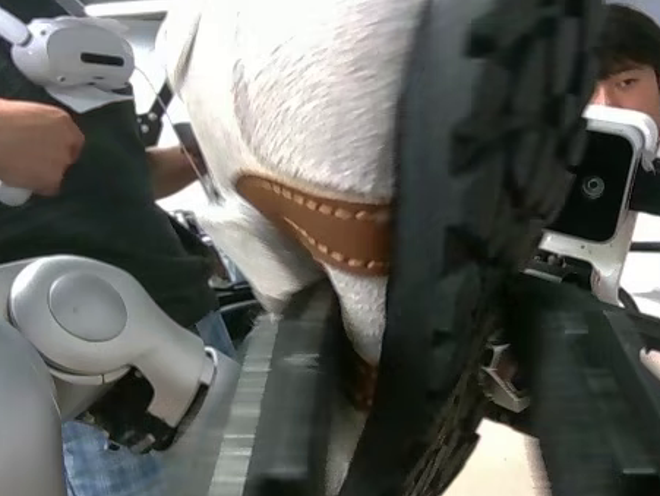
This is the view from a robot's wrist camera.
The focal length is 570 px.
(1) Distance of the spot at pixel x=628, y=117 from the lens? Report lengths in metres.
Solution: Around 0.19 m.
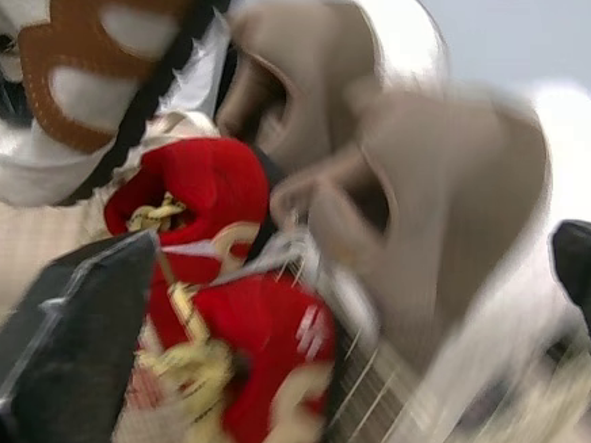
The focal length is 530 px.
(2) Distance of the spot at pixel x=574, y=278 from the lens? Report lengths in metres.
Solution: Around 0.10 m.
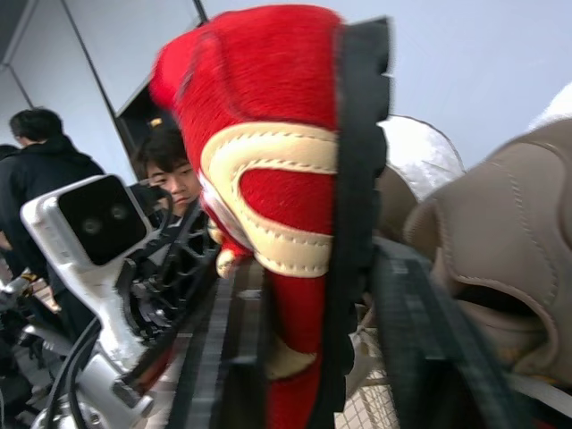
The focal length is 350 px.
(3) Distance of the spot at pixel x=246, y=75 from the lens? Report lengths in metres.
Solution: Around 0.08 m.
